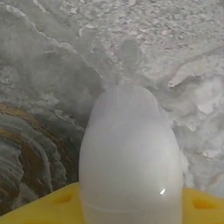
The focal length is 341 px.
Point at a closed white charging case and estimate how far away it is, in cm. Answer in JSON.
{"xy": [130, 166], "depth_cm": 6.3}
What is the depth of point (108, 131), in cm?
6.7
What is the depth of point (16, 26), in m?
0.111
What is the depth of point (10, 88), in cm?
10.6
